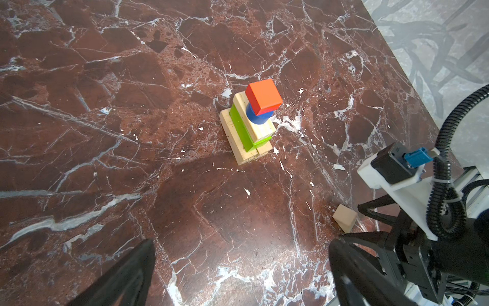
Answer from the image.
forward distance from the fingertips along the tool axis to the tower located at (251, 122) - 14 cm
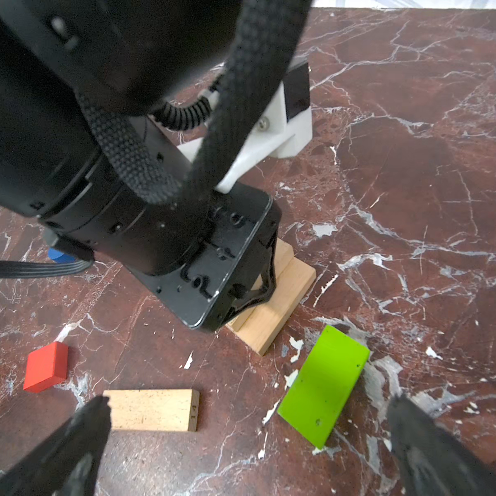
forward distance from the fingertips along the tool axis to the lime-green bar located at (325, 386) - 5 cm
